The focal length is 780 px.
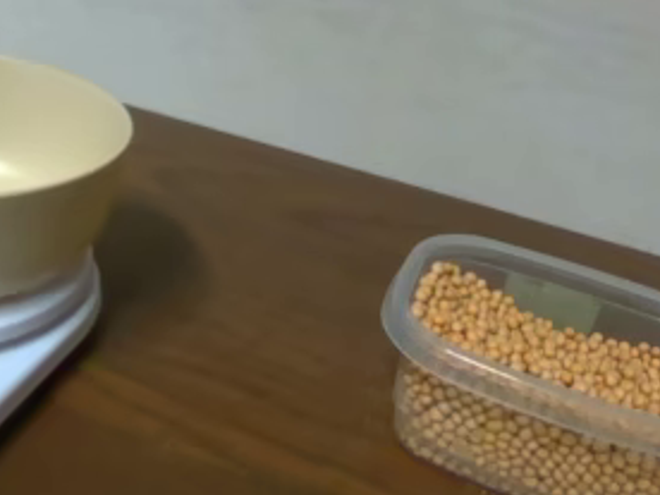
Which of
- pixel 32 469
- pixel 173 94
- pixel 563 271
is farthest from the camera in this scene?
pixel 173 94

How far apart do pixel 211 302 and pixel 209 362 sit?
0.178ft

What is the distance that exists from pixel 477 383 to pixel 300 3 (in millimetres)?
380

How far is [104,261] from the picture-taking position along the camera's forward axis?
0.45m

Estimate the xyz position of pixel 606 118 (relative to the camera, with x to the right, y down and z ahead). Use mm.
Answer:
(202, -95, 573)

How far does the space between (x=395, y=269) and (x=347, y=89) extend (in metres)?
0.17

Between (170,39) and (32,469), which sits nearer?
(32,469)

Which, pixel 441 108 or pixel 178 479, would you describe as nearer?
pixel 178 479

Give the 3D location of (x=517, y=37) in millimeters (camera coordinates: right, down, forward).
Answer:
(135, -151, 562)

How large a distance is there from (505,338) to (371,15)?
0.31m

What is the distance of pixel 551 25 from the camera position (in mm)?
552

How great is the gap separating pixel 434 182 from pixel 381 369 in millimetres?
251

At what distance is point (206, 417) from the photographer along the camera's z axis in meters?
0.35

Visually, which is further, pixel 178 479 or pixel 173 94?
pixel 173 94

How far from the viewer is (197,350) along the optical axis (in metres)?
0.40

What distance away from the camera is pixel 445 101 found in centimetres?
59.5

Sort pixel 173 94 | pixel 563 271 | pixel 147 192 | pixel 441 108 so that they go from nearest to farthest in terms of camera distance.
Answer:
pixel 563 271
pixel 147 192
pixel 441 108
pixel 173 94

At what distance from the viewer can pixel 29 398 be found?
0.34m

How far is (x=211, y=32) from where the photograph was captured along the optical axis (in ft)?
2.02

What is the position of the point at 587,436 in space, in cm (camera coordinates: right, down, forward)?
(9.8, 7.2, 29.6)

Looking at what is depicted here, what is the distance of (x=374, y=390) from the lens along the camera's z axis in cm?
39.4

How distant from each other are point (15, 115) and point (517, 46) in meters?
0.35

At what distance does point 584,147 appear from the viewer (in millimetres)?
585
